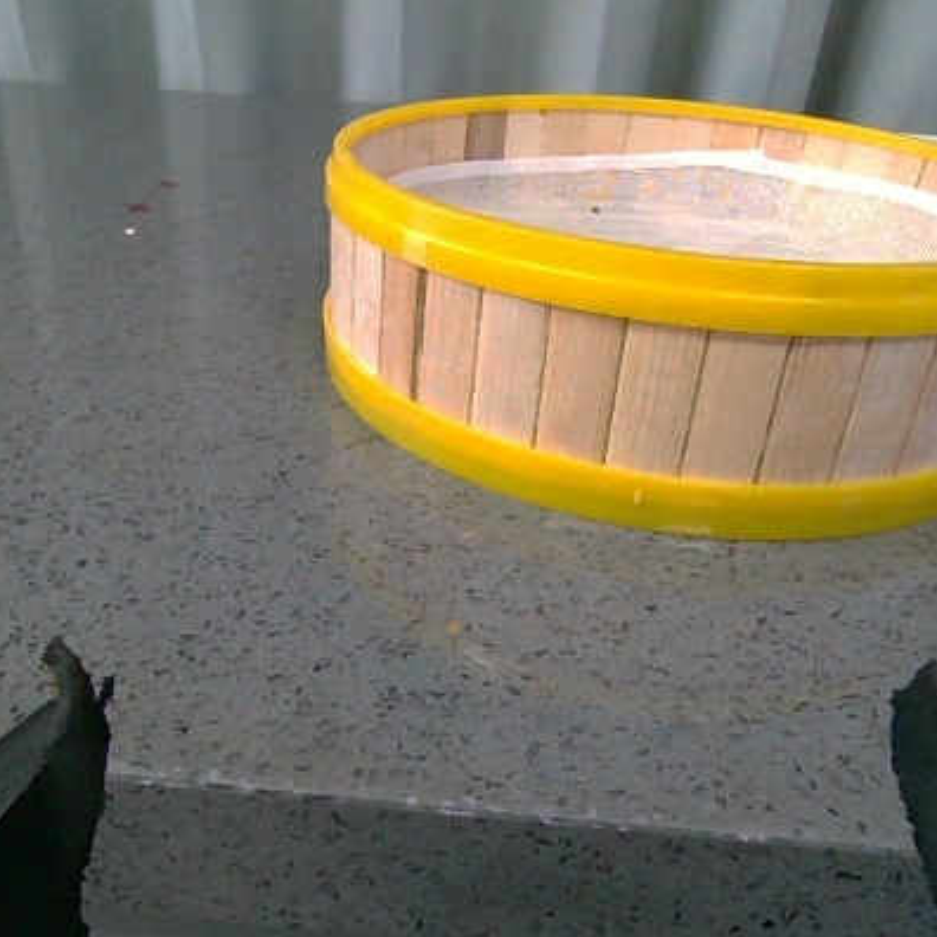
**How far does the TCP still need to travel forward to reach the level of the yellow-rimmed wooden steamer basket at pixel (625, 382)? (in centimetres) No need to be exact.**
12 cm

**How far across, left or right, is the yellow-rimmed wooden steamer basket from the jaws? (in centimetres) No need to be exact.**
Right: 4 cm

